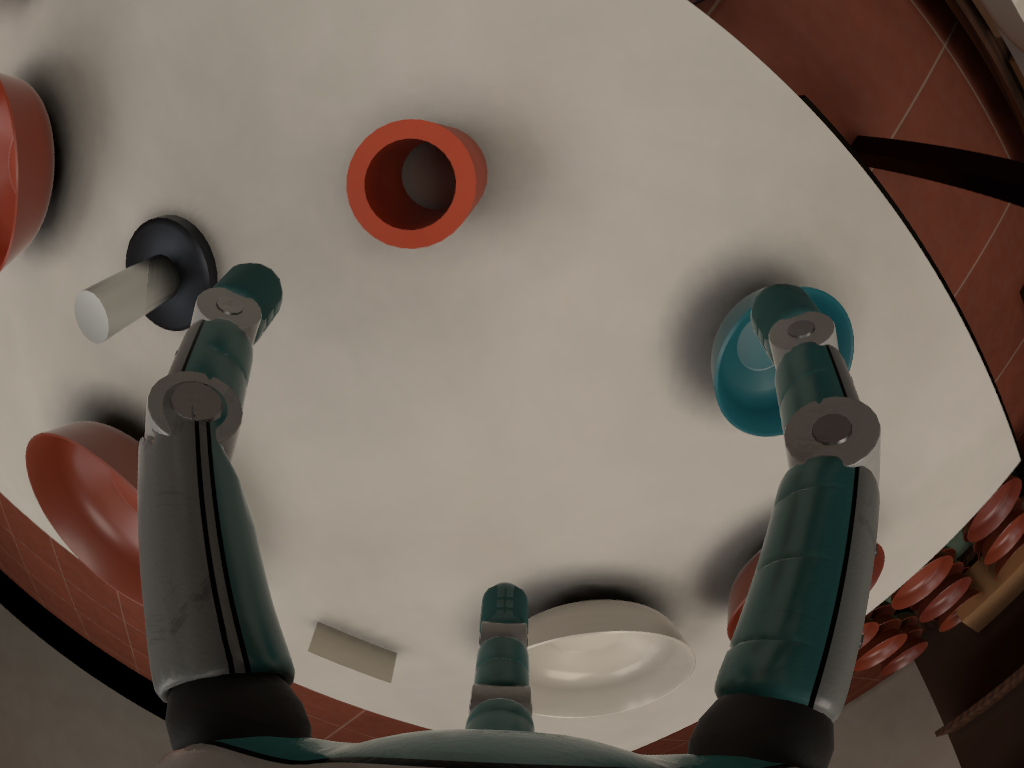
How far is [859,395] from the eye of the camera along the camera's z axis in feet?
1.19

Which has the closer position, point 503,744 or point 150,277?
point 503,744

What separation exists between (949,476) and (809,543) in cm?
64.9

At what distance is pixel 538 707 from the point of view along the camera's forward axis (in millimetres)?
513

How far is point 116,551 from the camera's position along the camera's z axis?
44.6 centimetres

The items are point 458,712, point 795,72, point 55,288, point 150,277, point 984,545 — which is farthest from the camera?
point 984,545

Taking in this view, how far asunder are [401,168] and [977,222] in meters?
1.76

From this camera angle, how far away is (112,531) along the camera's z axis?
44.9cm

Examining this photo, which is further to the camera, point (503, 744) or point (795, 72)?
point (795, 72)

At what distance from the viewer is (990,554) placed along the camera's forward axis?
1.01 metres

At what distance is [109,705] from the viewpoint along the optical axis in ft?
11.01

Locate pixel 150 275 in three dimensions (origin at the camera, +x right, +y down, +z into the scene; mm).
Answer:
(-270, -81, 273)

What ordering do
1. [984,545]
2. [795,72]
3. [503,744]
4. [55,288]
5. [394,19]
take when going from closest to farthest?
[503,744] → [394,19] → [55,288] → [795,72] → [984,545]

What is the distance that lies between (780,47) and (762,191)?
0.96m

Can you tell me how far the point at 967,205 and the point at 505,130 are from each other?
5.335 ft

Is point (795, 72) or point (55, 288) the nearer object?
point (55, 288)

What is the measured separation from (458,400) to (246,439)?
21.7cm

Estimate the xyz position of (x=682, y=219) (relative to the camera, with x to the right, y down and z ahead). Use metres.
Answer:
(0.118, -0.114, 0.298)

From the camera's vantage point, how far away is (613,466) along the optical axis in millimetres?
401

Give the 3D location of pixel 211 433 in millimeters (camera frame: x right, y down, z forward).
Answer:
(-48, 8, 64)

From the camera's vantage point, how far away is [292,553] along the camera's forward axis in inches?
18.79

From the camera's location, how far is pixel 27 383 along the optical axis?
0.38m

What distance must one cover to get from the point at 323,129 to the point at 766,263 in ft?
1.09
